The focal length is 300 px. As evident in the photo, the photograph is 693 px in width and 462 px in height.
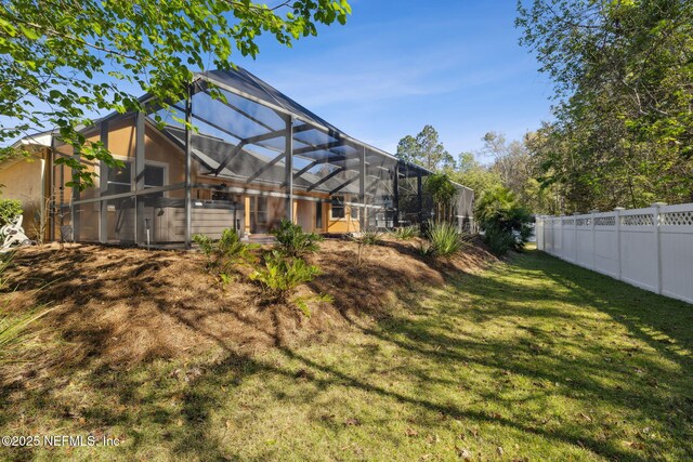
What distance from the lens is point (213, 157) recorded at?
8.58 metres

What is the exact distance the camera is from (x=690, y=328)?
3.78 m

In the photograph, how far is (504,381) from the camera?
8.77ft

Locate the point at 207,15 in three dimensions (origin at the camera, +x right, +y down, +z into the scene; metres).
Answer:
(-1.71, -2.64, 3.72)

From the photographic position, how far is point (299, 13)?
3648 mm

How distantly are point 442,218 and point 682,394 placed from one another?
1024 cm

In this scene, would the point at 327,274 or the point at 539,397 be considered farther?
the point at 327,274

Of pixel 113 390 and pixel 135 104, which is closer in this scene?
pixel 113 390

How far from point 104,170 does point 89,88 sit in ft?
14.1

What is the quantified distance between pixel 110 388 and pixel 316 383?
5.24 feet

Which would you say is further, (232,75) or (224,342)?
(232,75)

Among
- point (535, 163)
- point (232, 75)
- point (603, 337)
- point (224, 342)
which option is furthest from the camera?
point (535, 163)

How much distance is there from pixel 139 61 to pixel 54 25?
790mm

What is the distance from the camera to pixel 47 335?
9.89 ft

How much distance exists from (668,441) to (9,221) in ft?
45.3

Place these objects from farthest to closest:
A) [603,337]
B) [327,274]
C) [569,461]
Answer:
1. [327,274]
2. [603,337]
3. [569,461]

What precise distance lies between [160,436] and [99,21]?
14.7 ft

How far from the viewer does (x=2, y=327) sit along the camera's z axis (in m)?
2.49

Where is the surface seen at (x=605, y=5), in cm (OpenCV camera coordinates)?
(616, -535, 720)

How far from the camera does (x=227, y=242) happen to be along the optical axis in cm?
465

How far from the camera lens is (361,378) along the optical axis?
271 centimetres

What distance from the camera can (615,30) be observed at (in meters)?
7.47

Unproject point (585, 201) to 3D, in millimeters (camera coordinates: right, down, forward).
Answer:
(13218, -1619, 16797)
